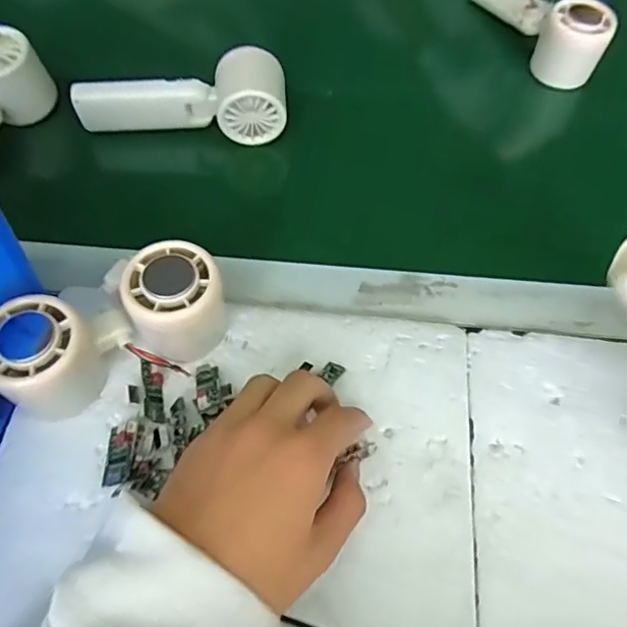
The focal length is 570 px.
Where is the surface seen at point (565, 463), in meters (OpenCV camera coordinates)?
(0.146, 0.087, 0.330)

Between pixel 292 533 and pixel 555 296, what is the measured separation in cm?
26.1

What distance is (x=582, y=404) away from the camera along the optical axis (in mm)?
349

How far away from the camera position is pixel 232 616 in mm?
219

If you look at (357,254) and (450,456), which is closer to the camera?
(450,456)

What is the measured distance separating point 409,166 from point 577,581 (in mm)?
627

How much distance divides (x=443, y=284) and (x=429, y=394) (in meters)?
0.090

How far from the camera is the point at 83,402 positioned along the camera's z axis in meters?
0.342

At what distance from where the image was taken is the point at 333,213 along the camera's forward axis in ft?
2.565

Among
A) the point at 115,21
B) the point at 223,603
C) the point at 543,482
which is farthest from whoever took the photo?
the point at 115,21

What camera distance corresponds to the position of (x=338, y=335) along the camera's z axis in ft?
1.211

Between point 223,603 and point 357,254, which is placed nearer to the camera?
point 223,603

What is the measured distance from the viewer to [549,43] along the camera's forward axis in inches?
19.38

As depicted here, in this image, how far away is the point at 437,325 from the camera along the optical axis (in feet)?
1.237

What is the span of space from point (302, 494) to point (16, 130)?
0.394 m

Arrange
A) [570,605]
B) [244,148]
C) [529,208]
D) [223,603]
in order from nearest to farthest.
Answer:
1. [223,603]
2. [570,605]
3. [244,148]
4. [529,208]

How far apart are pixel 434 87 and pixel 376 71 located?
83 millimetres

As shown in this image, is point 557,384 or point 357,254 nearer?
point 557,384

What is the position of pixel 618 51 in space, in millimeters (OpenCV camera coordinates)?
(400, -344, 748)

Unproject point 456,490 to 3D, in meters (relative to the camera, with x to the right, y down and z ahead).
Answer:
(0.081, 0.100, 0.323)

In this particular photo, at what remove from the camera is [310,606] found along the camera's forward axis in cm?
28.5

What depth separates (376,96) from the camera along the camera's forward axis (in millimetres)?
796

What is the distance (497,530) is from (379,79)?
659 mm
